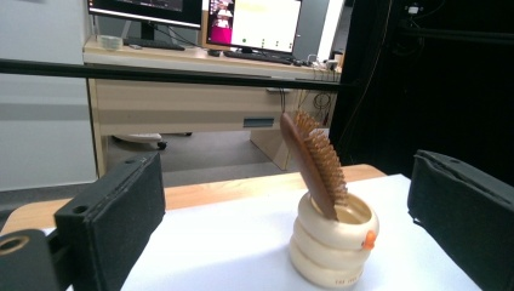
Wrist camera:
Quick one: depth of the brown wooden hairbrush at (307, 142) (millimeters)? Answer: 262 millimeters
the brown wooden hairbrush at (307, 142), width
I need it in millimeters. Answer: 44 millimeters
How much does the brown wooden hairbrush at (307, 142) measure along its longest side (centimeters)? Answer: 10.5 centimeters
